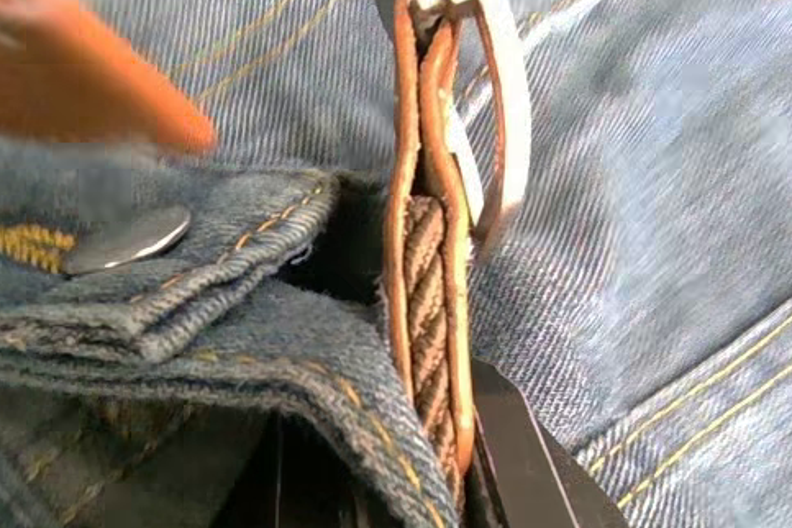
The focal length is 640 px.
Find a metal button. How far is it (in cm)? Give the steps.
Position in the image: (128, 238)
Edges: (60, 262), (191, 219)
Size in pixels = √((191 - 60)² + (262 - 219)²) = 138 px
True size ≈ 1.8 cm
Distance = focal length · true size / size in pixels = 640 · 1.8 / 138 = 8.3 cm
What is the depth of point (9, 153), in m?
0.10
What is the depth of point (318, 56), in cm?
12.0
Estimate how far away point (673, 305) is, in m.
0.11
